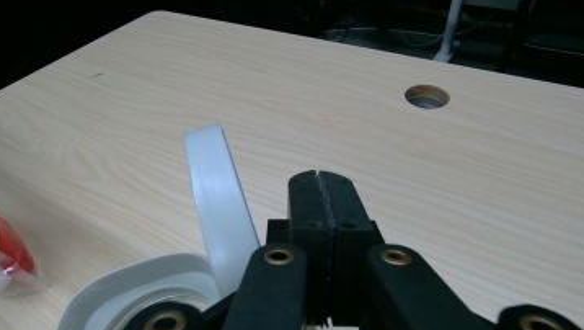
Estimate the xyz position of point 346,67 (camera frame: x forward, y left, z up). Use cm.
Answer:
(47.5, -7.2, 12.8)

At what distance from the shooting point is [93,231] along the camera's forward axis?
0.312 meters

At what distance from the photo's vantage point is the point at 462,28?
68.00 inches

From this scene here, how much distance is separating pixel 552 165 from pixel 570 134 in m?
0.055

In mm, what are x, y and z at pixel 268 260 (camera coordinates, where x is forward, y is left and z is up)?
(71, 5, -19)

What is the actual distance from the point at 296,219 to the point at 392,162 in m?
0.277

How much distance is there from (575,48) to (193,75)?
892 mm

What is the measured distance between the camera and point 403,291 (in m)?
0.061

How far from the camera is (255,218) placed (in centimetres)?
30.8

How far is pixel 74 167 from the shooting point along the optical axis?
1.236 feet

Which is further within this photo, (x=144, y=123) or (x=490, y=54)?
(x=490, y=54)

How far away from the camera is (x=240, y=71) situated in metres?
0.490

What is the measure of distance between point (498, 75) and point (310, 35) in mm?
1415

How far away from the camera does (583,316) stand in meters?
0.230

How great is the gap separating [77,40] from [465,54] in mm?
1586

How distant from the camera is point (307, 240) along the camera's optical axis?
81mm

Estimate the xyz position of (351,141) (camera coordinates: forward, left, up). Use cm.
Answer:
(37.0, -6.2, 2.4)

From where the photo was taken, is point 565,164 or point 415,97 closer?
point 565,164

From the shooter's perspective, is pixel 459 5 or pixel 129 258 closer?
pixel 129 258

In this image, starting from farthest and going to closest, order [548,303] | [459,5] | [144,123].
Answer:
1. [459,5]
2. [144,123]
3. [548,303]

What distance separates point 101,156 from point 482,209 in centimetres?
38.2

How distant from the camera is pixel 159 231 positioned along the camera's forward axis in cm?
30.6

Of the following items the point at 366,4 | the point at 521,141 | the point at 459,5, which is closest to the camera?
the point at 521,141
